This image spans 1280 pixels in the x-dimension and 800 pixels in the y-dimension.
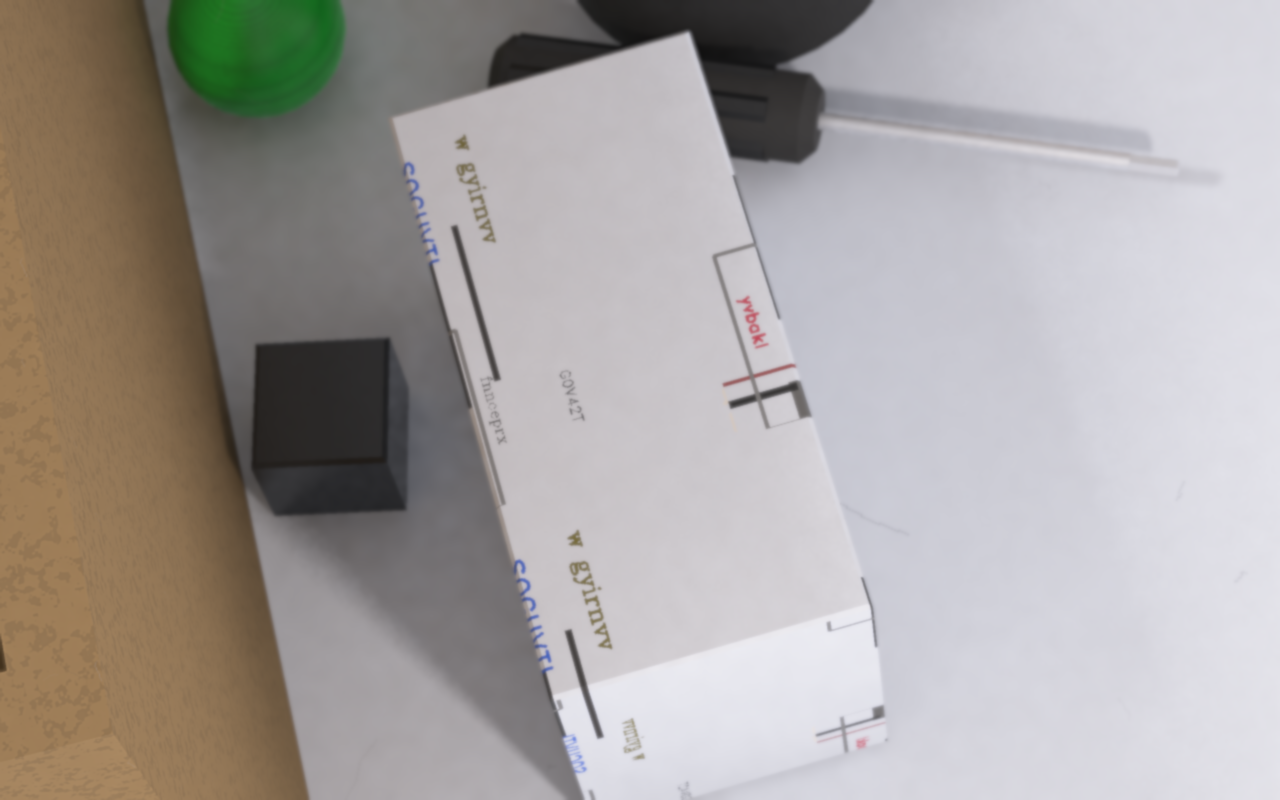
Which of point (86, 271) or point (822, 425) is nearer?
point (86, 271)

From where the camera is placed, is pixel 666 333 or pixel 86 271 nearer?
pixel 86 271

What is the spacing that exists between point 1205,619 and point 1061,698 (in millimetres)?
33

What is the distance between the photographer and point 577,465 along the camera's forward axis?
2.202ft

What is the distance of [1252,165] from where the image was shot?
0.77m

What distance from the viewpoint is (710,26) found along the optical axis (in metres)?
0.77

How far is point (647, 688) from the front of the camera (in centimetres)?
66.2

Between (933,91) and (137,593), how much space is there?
0.899 feet

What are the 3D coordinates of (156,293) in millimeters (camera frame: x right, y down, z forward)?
(-90, -20, 689)

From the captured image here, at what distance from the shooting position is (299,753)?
0.73 metres

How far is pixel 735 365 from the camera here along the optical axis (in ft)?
2.22

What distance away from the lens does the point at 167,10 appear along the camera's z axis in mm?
806

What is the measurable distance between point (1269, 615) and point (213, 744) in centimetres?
22.8

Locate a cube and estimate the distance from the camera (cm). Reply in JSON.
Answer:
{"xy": [330, 427], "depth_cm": 73.3}

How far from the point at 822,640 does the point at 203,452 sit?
12.5cm

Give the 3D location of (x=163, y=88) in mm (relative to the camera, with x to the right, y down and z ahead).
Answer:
(-102, -67, 798)

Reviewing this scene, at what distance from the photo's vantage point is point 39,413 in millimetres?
526

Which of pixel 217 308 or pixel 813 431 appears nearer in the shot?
pixel 813 431
